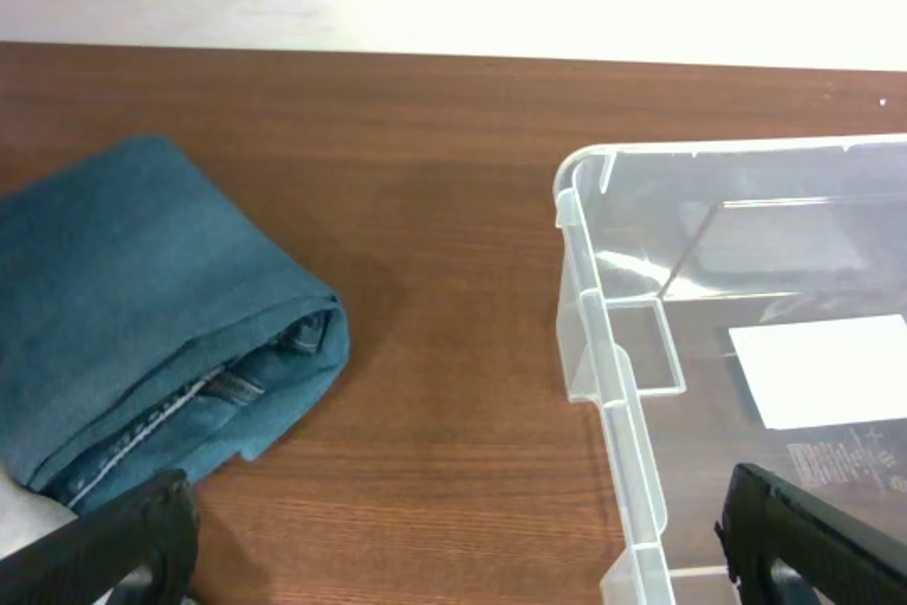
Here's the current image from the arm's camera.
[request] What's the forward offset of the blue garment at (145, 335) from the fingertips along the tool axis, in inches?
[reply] 7.7 in forward.
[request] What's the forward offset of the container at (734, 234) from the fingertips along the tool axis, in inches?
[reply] 9.7 in forward.
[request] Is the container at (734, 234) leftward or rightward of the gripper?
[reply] Going by the photo, right.
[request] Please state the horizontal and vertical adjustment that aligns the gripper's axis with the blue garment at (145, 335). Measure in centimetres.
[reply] Go 17.9 cm to the left and 7.8 cm down.
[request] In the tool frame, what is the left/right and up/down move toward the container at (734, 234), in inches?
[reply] The sideways and vertical offset from the gripper's axis to the container at (734, 234) is 6.5 in to the right and 1.4 in down.
